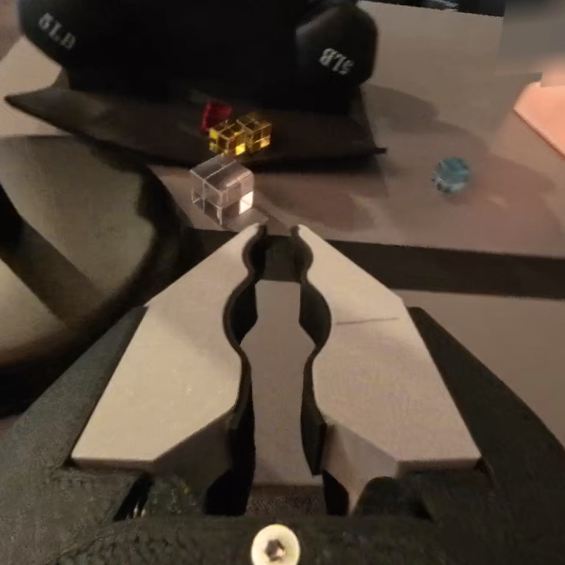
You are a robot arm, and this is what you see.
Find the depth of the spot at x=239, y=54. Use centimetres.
Looking through the camera, the spot at x=239, y=54 is about 40.9 cm away.
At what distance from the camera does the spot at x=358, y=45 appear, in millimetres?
The spot at x=358, y=45 appears at a camera distance of 357 mm.
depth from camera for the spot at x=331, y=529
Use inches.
The z-distance from the camera to the spot at x=331, y=529 is 2.1 in.
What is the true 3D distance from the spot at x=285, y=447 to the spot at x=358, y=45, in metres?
The segment joining the spot at x=285, y=447 and the spot at x=358, y=45 has a length of 0.333 m.
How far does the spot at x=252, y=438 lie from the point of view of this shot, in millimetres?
The camera is separated from the spot at x=252, y=438 by 249 mm.
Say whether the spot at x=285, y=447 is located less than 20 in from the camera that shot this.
Yes
